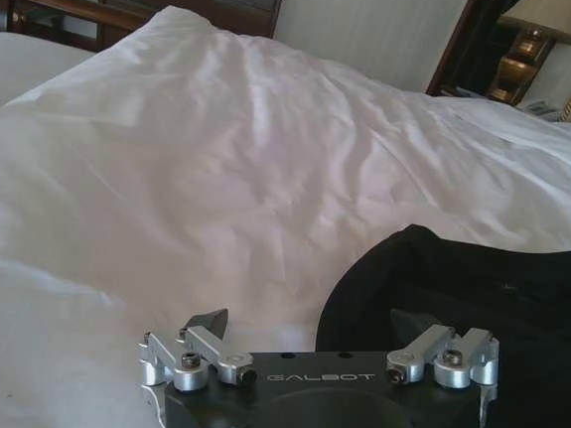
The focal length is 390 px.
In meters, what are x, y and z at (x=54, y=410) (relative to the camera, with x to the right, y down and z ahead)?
(-0.088, 0.075, 0.146)

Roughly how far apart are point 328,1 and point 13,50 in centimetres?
257.6

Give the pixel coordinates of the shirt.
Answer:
(485,303)

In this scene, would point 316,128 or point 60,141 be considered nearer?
point 60,141

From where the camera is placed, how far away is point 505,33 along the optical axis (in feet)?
10.16

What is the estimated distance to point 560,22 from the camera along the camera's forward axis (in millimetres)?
2014

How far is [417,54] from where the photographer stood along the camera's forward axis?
11.068ft

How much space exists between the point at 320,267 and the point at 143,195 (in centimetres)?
14.1

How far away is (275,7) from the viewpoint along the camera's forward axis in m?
2.63

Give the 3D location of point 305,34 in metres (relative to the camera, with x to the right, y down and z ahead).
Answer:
(0.159, -1.434, 3.173)

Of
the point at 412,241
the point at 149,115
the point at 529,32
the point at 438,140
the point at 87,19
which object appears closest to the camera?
the point at 412,241

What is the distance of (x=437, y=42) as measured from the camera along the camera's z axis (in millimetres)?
3349

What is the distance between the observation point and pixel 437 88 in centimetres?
340.5

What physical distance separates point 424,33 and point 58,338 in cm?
371.7

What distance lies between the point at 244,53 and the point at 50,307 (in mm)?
960

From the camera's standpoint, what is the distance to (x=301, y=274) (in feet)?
0.92

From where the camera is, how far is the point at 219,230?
29.9cm

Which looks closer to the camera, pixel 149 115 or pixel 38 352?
pixel 38 352
